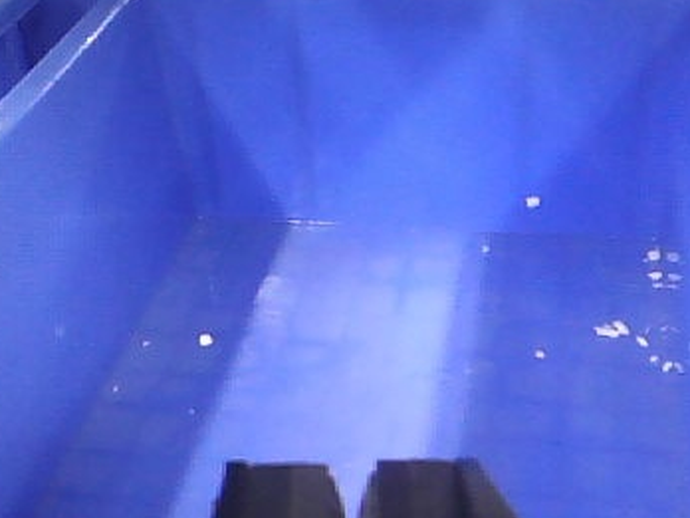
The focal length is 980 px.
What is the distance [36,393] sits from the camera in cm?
48.0

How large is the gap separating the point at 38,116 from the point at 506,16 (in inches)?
10.38

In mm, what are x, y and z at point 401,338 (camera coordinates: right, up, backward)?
(33, -46, -564)

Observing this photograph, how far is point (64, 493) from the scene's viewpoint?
19.32 inches

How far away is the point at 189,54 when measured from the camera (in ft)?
2.017

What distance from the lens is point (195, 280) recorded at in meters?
0.623

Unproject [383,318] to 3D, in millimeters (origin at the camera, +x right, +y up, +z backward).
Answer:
(23, -35, -580)

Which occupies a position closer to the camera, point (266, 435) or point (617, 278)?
point (266, 435)

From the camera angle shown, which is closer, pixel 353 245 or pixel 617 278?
pixel 617 278

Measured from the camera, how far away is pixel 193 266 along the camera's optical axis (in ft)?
2.084

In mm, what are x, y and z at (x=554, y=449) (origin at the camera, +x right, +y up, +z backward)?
(104, -95, -488)

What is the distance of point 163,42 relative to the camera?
0.607 meters

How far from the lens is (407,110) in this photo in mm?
607

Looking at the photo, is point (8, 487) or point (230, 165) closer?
point (8, 487)

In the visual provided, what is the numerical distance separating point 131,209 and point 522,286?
9.35 inches

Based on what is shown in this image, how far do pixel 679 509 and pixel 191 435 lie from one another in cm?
24.3

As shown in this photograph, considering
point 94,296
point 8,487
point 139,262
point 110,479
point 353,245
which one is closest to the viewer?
point 8,487

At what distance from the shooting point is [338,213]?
660mm

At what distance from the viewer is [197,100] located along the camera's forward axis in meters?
0.631

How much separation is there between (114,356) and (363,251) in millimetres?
173

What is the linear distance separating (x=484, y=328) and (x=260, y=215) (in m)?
0.188

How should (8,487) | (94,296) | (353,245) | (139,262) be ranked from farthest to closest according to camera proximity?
(353,245) > (139,262) > (94,296) > (8,487)

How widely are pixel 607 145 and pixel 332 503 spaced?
52.3 cm
